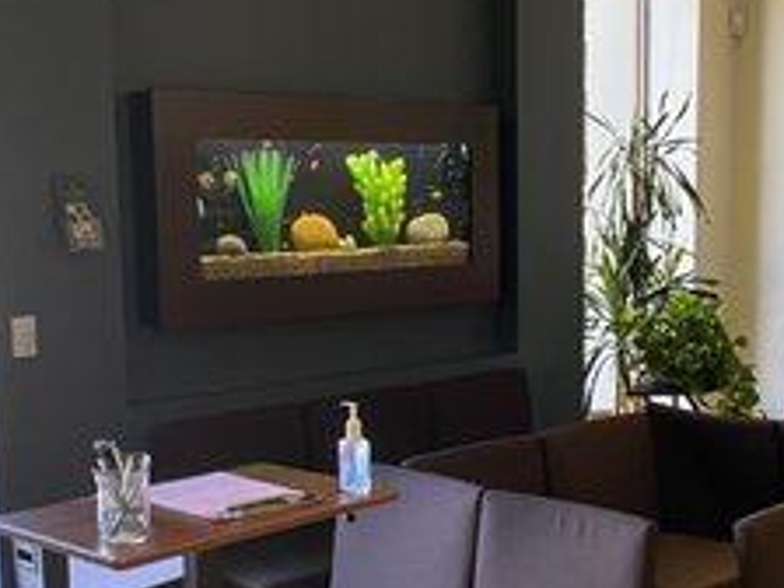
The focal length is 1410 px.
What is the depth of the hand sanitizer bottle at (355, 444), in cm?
299.2
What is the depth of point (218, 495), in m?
2.85
